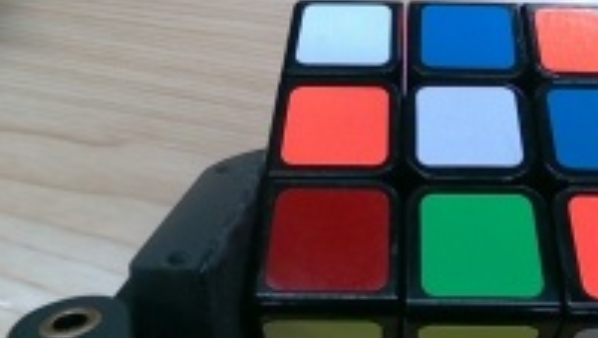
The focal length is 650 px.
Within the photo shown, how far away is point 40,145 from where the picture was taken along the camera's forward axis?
18.9 cm

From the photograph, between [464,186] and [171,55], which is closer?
[464,186]

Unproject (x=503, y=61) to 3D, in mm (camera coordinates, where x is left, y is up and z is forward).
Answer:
(-28, 15, 86)

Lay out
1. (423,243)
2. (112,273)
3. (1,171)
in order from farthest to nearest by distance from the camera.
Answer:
(1,171)
(112,273)
(423,243)

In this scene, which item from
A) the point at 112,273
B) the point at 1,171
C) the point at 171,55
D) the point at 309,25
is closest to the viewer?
the point at 309,25

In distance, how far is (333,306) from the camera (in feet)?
0.234

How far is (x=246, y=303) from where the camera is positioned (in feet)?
0.262

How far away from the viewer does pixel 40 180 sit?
0.595ft

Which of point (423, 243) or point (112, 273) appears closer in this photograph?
point (423, 243)

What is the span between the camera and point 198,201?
8.2cm

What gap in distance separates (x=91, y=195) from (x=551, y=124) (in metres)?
0.130

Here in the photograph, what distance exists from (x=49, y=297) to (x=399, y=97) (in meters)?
0.109

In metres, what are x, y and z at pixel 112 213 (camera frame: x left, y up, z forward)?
(0.046, -0.011, 0.173)

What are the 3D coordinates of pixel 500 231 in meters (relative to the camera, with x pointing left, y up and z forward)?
(-0.023, -0.007, 0.072)

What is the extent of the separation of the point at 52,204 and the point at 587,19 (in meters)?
0.139

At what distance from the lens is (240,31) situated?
0.210 meters

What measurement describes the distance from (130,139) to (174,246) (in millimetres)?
121

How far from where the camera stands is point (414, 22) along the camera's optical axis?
0.306 ft

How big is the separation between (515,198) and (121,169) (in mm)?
129

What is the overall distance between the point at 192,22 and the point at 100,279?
91 mm

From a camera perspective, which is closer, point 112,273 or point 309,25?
point 309,25

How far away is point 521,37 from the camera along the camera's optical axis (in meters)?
0.088

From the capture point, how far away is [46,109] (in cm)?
19.7
